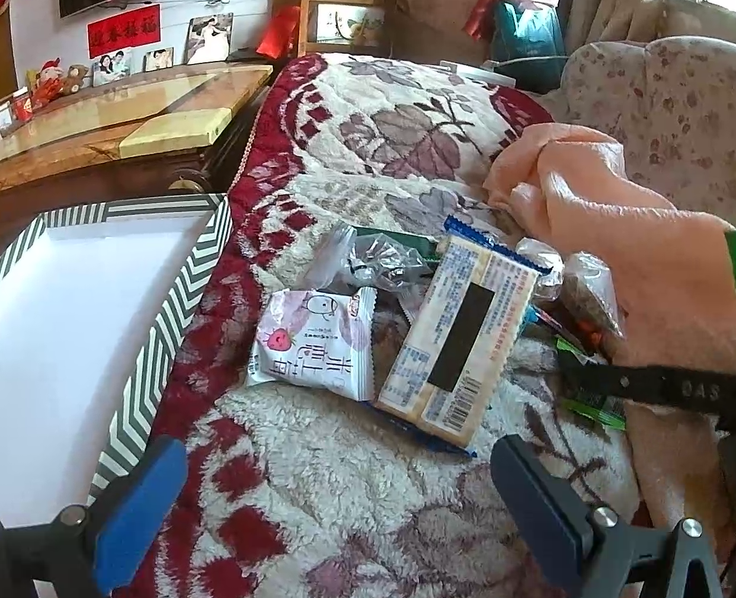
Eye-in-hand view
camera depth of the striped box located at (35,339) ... 7.3 inches
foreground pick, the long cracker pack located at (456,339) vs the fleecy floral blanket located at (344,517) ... The fleecy floral blanket
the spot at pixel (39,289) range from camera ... 8.7 inches
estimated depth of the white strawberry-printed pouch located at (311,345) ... 7.9 inches
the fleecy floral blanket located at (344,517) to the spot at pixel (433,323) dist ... 4.3 inches
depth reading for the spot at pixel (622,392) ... 6.6 inches
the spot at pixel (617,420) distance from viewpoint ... 8.1 inches
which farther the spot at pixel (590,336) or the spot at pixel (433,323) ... The spot at pixel (590,336)
